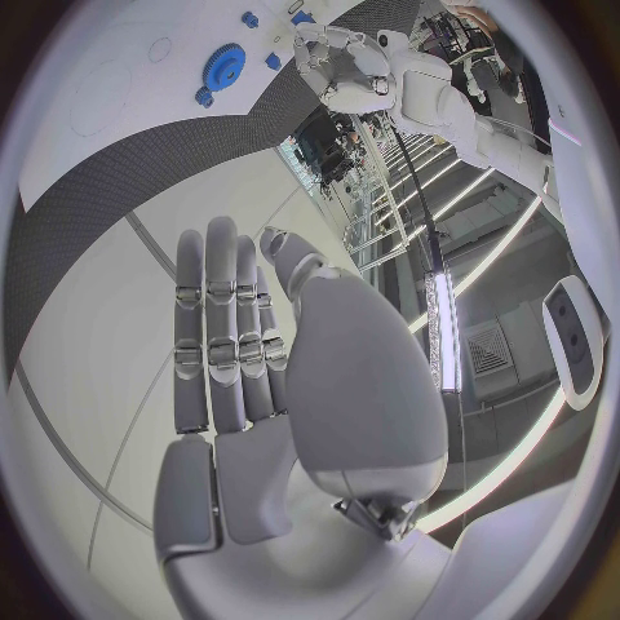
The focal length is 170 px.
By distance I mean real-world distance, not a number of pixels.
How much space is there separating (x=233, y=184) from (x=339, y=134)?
114.7 centimetres

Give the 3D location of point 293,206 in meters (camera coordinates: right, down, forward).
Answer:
(-0.086, -0.670, 1.310)

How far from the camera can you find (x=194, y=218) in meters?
0.918

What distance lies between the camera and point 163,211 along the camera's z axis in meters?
0.790

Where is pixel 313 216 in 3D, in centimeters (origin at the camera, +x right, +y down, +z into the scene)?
(7.3, -64.0, 140.8)

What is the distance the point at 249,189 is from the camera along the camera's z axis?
1.118m

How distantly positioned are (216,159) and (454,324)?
2.735 feet

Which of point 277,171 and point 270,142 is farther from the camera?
point 277,171

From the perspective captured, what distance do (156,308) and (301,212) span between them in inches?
46.39

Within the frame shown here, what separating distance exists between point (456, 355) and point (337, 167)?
77.85 inches

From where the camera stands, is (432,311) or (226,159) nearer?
(226,159)

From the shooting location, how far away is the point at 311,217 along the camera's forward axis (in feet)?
4.598

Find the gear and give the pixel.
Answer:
[224,62]

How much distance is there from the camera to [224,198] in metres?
1.020

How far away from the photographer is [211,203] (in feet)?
3.200

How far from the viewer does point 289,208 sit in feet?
4.255

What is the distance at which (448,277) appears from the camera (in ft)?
1.717

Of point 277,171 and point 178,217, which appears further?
point 277,171
